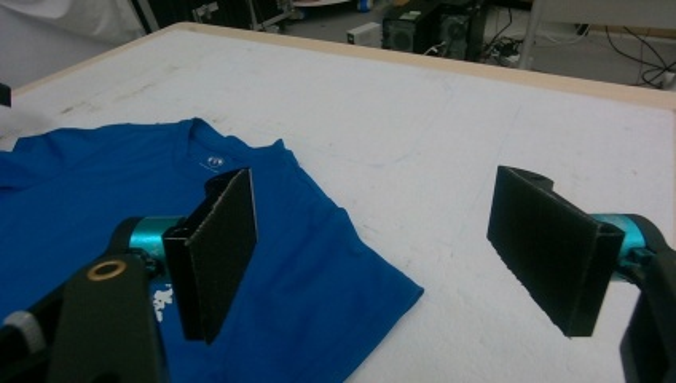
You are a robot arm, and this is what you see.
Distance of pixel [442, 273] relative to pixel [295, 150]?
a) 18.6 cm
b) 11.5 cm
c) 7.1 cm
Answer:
a) 18.6 cm
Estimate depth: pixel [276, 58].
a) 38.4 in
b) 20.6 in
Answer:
b) 20.6 in
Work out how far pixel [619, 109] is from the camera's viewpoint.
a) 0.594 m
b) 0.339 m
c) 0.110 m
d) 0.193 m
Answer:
b) 0.339 m
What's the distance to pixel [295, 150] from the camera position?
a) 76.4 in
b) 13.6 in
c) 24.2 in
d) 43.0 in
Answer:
b) 13.6 in
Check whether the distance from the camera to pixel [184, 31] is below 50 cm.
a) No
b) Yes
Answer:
a) No
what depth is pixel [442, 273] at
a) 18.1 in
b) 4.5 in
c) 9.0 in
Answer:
c) 9.0 in
